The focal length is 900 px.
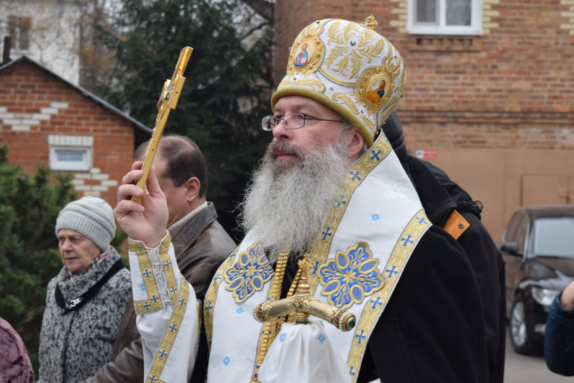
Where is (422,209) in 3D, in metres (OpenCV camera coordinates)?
(0.37, 0.05, 2.48)

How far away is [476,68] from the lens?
1535 centimetres

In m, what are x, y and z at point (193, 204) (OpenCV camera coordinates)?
(-0.39, 0.05, 3.73)

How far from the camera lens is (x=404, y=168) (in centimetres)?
303

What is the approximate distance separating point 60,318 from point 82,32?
2561cm

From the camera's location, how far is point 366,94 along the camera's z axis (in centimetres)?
261

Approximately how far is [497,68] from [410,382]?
45.5 ft

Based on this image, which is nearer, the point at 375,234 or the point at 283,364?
the point at 283,364

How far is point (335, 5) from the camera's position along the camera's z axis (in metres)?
15.1

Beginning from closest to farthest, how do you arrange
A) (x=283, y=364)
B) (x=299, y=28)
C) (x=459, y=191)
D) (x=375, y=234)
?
1. (x=283, y=364)
2. (x=375, y=234)
3. (x=459, y=191)
4. (x=299, y=28)

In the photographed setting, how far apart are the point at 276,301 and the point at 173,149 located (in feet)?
5.72

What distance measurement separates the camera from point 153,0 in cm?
1740

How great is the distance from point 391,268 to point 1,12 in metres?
30.3

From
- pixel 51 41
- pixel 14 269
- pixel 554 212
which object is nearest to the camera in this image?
pixel 14 269

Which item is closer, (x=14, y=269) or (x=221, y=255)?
(x=221, y=255)

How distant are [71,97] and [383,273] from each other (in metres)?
12.5

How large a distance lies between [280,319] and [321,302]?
1.21ft

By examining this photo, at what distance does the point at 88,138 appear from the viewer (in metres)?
14.2

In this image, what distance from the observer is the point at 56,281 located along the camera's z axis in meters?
4.20

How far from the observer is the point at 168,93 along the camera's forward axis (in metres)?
2.49

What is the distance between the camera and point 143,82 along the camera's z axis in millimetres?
17420

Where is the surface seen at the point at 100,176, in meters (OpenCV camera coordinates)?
(-2.96, -0.24, 14.17)

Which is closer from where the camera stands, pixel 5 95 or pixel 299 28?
pixel 5 95
